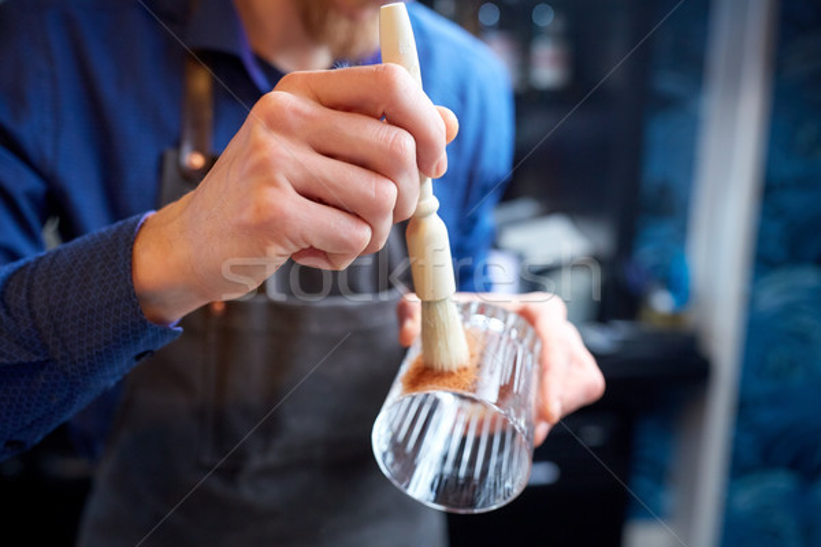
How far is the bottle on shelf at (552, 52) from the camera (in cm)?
134.9
